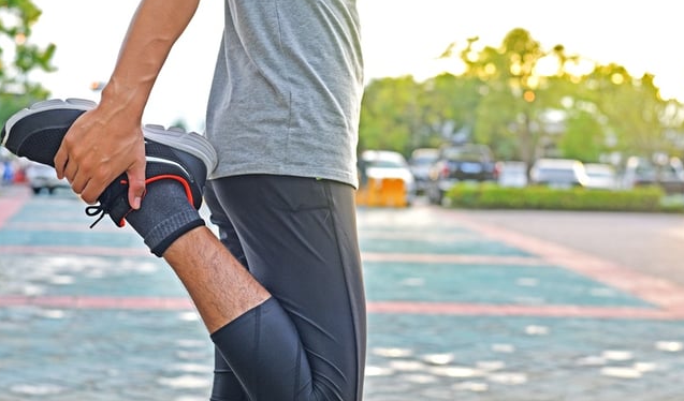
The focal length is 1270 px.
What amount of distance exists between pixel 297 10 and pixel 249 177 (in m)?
0.30

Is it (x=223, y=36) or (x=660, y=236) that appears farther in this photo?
(x=660, y=236)

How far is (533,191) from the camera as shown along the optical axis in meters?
29.6

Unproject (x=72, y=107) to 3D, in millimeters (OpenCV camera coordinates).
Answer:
(-431, -149, 2034)

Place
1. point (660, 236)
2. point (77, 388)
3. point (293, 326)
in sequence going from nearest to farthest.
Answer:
point (293, 326) → point (77, 388) → point (660, 236)

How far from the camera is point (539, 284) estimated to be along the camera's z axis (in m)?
11.0

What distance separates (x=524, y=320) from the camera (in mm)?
8420

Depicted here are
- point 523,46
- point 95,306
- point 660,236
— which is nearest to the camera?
point 95,306

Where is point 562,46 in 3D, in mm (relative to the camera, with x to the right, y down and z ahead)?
(8019, -5613, 46039)

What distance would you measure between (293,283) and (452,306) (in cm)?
700

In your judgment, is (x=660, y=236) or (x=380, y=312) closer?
(x=380, y=312)

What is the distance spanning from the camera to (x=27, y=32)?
37475mm

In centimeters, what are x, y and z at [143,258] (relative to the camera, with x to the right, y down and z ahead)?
(-194, 57, 1237)

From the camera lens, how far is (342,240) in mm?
2148

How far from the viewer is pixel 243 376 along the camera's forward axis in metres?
2.10

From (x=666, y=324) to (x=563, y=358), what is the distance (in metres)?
2.07

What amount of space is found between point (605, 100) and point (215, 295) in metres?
56.8

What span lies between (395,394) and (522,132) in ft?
155

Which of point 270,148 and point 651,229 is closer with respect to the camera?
point 270,148

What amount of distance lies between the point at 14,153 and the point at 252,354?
20.6 inches

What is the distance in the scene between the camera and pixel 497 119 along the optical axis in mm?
56973

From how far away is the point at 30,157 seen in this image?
2069 millimetres

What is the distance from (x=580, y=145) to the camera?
216 ft
